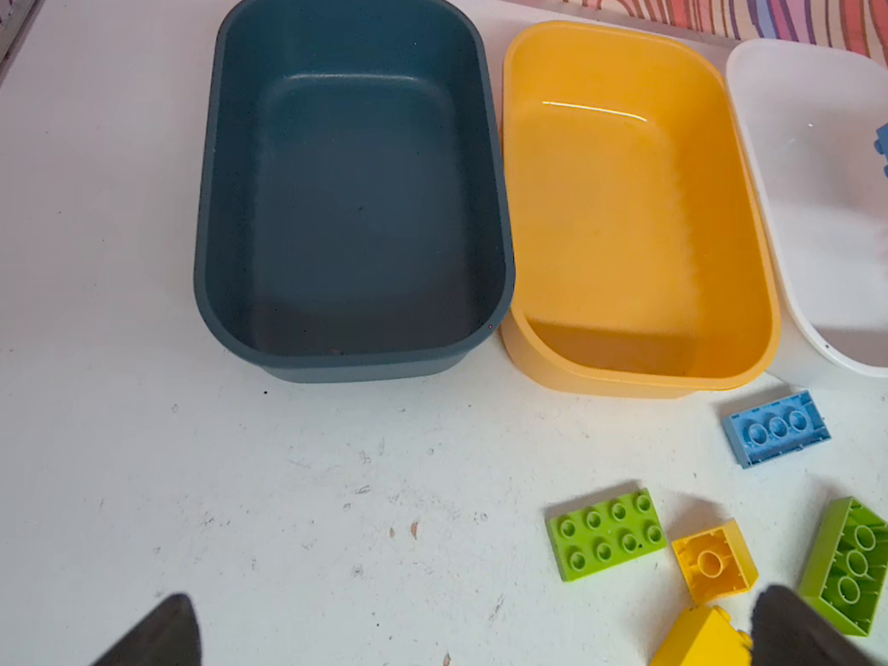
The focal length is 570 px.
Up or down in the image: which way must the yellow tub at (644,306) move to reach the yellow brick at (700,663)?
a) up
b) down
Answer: b) down
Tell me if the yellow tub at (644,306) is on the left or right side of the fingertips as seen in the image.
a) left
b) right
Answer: b) right
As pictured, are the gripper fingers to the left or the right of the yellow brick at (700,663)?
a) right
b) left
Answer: b) left
